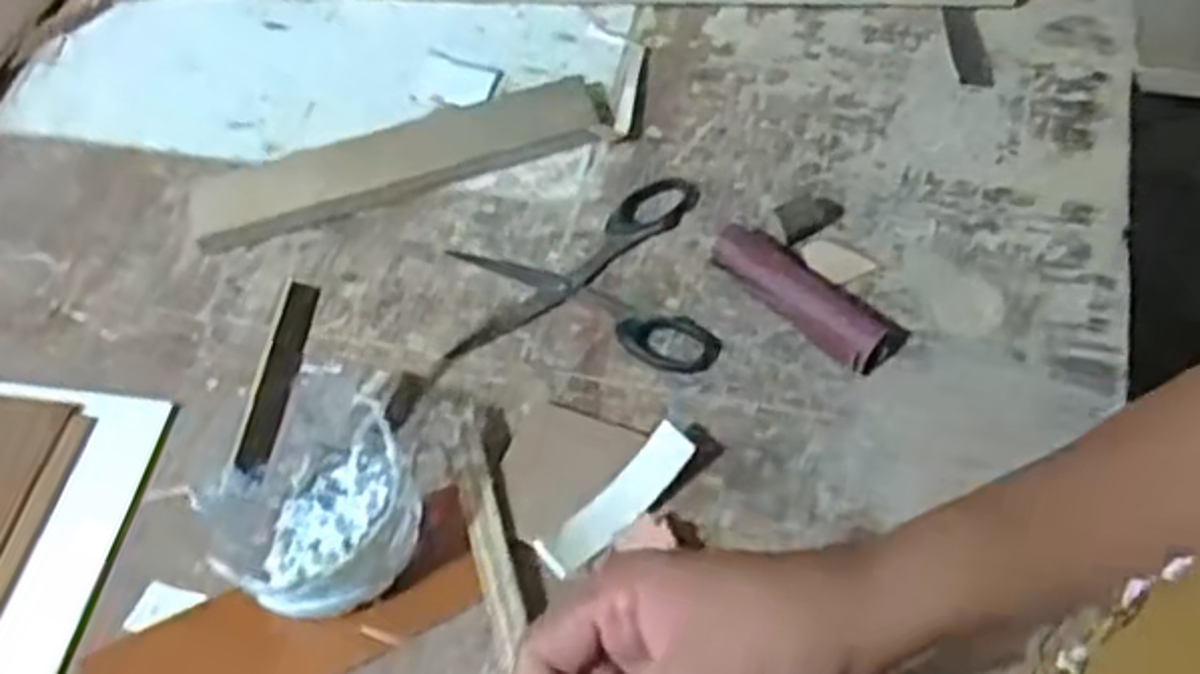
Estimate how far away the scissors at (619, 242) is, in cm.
58.6
